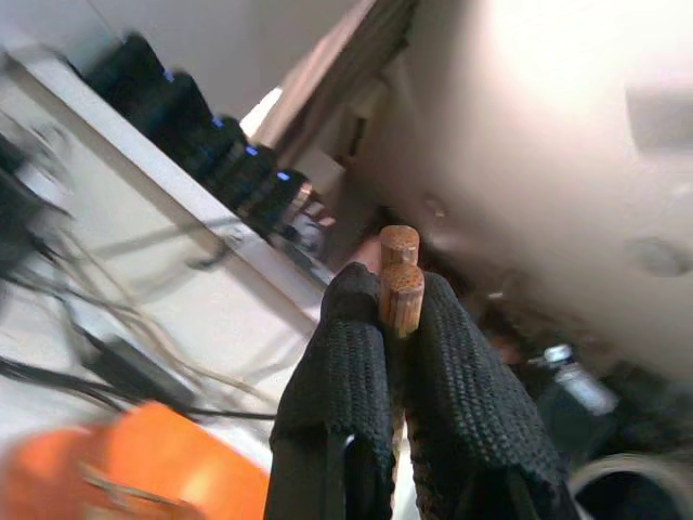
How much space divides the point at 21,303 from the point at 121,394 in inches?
6.26

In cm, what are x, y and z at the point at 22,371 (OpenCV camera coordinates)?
(-29.6, 10.1, 39.3)

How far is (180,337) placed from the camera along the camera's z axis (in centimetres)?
57.1

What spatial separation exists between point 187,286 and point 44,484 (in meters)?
0.317

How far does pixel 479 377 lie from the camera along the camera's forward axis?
0.063m

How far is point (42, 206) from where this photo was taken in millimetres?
492

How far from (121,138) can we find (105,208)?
0.096 meters

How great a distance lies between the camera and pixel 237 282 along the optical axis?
23.31 inches

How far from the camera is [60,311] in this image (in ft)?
1.744

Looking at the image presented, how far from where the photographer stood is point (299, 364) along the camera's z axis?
71 millimetres

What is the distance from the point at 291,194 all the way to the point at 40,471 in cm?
43.5

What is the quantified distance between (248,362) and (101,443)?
0.258 meters

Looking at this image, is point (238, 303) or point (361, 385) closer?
point (361, 385)

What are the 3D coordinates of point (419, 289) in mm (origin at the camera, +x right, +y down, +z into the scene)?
(12, 5, 73)

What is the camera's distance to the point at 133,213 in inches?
23.16

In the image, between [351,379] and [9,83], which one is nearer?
[351,379]

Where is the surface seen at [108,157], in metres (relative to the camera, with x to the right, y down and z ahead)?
(-0.331, -0.141, 0.598)

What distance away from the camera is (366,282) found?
0.088 m

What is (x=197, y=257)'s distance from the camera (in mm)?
593

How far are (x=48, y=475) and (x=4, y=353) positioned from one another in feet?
0.581

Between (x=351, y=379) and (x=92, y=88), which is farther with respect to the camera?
(x=92, y=88)
